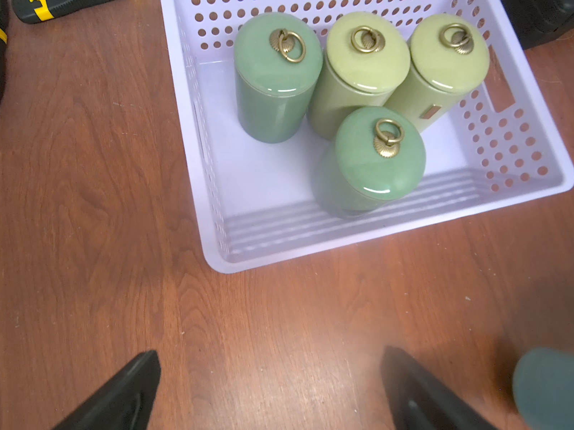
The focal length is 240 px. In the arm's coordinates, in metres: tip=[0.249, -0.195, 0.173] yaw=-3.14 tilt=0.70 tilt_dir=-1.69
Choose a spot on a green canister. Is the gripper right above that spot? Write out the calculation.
Green canister: pixel (278, 60)
Spot straight below the gripper: (257, 308)
Offset right in the picture: about 0.013 m
Offset up in the picture: about 0.197 m
Picture right, in the arm's axes = (cos(yaw), sin(yaw)) = (cos(-3.14), sin(-3.14)) = (-1.000, -0.002)
Picture up, in the arm's axes = (-sin(yaw), cos(yaw)) = (0.002, -1.000)
Move = offset right * picture right + offset up * picture up = 0.013 * (-1.000, -0.002) + 0.197 * (0.002, -1.000) = (-0.013, -0.197) m
New position = tip + move = (0.249, -0.195) + (-0.013, -0.197) = (0.236, -0.392) m
Length of the move = sqrt((-0.013)^2 + (-0.197)^2) = 0.197 m
Lined up (within 0.02 m)? 0.197 >= 0.02, so no
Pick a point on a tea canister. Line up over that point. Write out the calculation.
Tea canister: pixel (365, 70)
Spot straight below the gripper: (257, 308)
Offset right in the picture: about 0.089 m
Offset up in the picture: about 0.195 m
Picture right, in the arm's axes = (cos(yaw), sin(yaw)) = (cos(-3.14), sin(-3.14)) = (-1.000, -0.002)
Picture up, in the arm's axes = (-sin(yaw), cos(yaw)) = (0.002, -1.000)
Move = offset right * picture right + offset up * picture up = 0.089 * (-1.000, -0.002) + 0.195 * (0.002, -1.000) = (-0.089, -0.195) m
New position = tip + move = (0.249, -0.195) + (-0.089, -0.195) = (0.160, -0.390) m
Length of the move = sqrt((-0.089)^2 + (-0.195)^2) = 0.214 m
Already lined up (within 0.02 m)? 0.214 >= 0.02, so no
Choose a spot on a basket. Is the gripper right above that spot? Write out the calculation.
Basket: pixel (498, 162)
Spot straight below the gripper: (257, 308)
Offset right in the picture: about 0.269 m
Offset up in the picture: about 0.149 m
Picture right, in the arm's axes = (cos(yaw), sin(yaw)) = (cos(-3.14), sin(-3.14)) = (-1.000, -0.002)
Picture up, in the arm's axes = (-sin(yaw), cos(yaw)) = (0.002, -1.000)
Move = offset right * picture right + offset up * picture up = 0.269 * (-1.000, -0.002) + 0.149 * (0.002, -1.000) = (-0.269, -0.150) m
New position = tip + move = (0.249, -0.195) + (-0.269, -0.150) = (-0.020, -0.345) m
Length of the move = sqrt((-0.269)^2 + (-0.150)^2) = 0.308 m
Lined up (within 0.02 m)? 0.308 >= 0.02, so no
